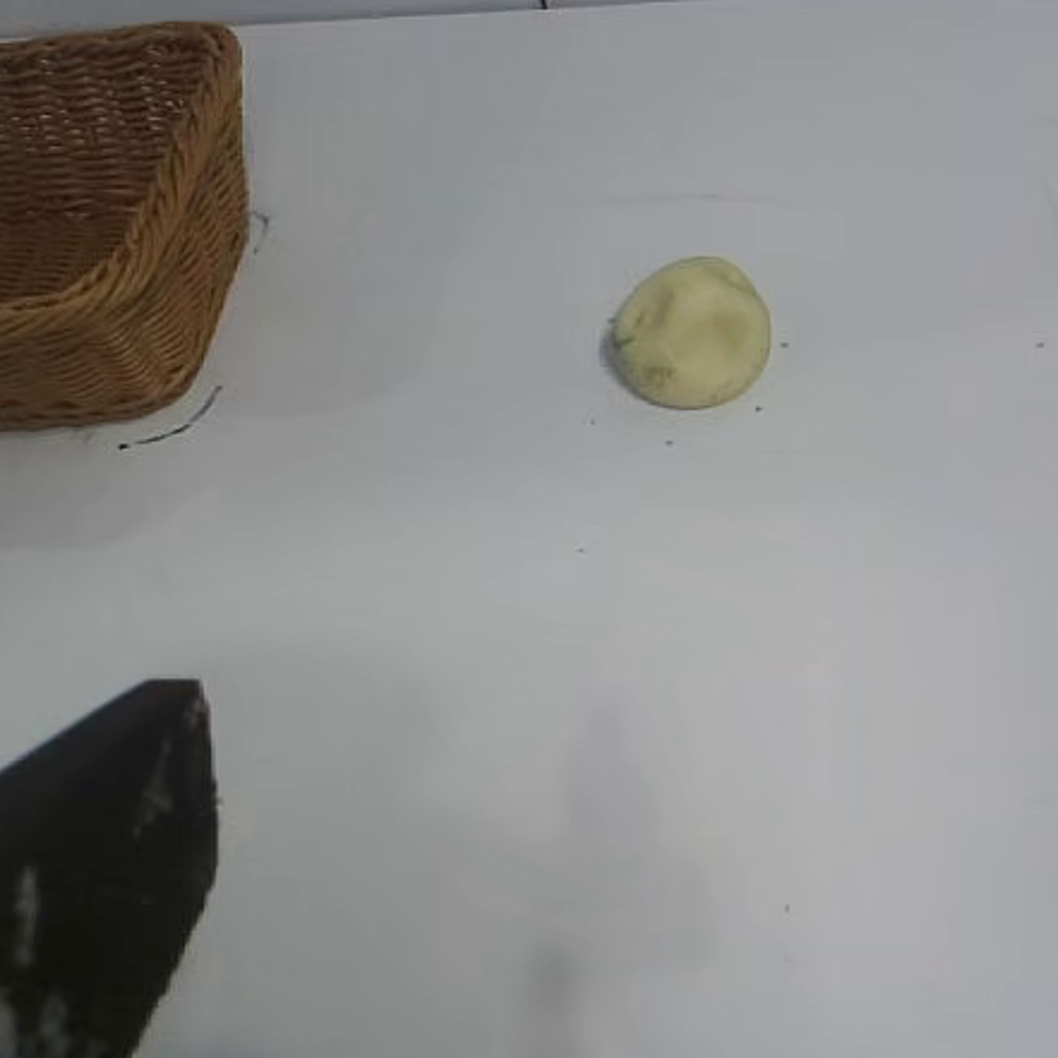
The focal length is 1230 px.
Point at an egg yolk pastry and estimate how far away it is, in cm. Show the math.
Pixel: (689, 332)
Endpoints: (605, 333), (771, 333)
Size in the image = 771 - 605 = 166 px
Physical size: about 6.7 cm
Depth = focal length * physical size / size in the image = 1230 * 6.7 / 166 = 49.6 cm
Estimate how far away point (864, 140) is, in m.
0.601
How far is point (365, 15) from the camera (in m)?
0.720
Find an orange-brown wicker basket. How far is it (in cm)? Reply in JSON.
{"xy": [17, 339], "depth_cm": 44.6}
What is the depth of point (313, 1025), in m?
0.353
